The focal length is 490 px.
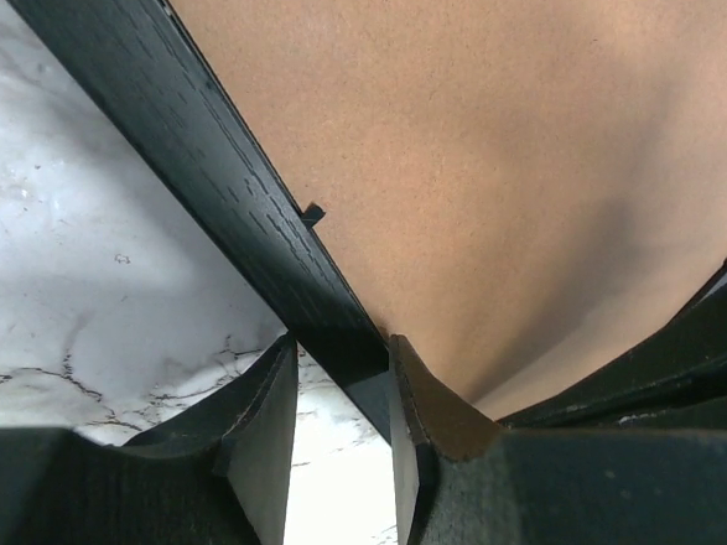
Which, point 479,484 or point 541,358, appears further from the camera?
point 541,358

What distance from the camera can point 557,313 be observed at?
0.685 feet

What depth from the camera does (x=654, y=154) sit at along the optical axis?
0.629ft

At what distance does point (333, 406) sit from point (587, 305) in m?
0.125

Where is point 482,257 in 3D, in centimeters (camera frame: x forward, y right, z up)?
(16.1, 4.0, 0.5)

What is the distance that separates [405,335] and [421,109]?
71 mm

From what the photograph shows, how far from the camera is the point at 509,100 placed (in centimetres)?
13.6

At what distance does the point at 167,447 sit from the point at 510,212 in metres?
0.128

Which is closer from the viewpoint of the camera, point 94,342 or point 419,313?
point 94,342

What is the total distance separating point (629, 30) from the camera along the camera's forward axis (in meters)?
0.151

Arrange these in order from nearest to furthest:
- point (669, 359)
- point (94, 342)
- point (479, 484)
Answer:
1. point (479, 484)
2. point (94, 342)
3. point (669, 359)

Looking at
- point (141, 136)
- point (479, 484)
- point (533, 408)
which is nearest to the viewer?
point (479, 484)

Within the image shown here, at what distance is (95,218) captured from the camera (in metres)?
0.109

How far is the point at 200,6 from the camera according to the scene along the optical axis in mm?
85

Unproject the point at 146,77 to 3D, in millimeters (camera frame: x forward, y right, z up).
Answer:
(82, -36, 33)

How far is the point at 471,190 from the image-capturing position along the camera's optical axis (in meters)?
0.144

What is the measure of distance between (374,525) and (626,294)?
6.75 inches

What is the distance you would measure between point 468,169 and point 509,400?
128 millimetres

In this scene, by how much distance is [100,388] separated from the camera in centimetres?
12.8

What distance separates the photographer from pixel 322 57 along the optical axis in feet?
0.332

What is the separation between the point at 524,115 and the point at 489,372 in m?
0.104

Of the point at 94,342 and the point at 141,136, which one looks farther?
the point at 94,342

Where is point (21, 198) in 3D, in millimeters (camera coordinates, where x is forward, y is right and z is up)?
(100, -71, 15)
